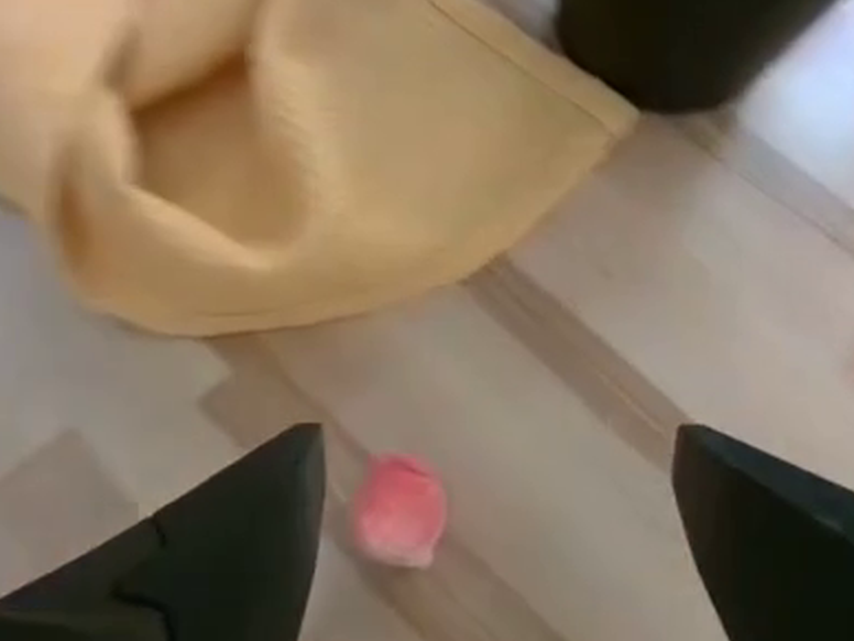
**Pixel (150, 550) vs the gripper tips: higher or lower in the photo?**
lower

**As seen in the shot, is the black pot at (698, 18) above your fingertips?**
yes

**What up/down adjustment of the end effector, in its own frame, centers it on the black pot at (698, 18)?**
up 6.8cm

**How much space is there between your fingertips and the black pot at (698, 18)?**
15.7cm

